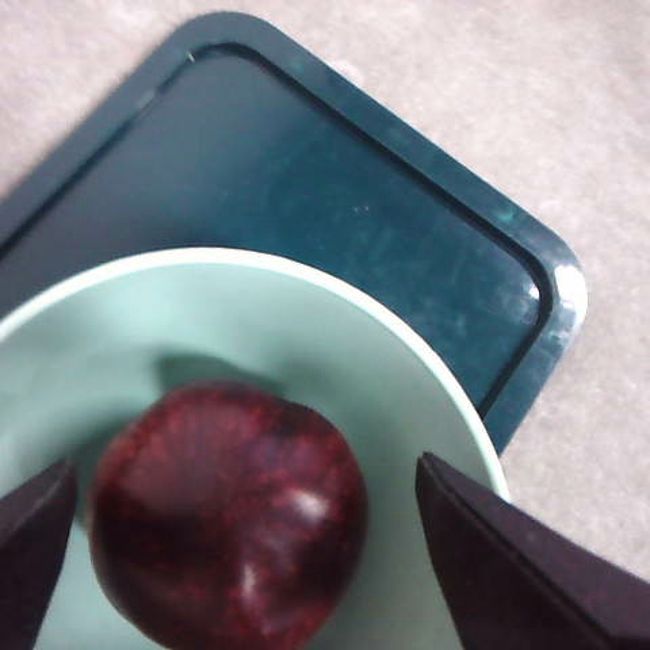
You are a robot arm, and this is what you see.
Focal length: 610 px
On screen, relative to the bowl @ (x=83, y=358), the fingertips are lower.
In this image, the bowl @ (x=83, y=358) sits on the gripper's left.
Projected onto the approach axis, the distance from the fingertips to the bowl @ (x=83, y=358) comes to 3 centimeters.
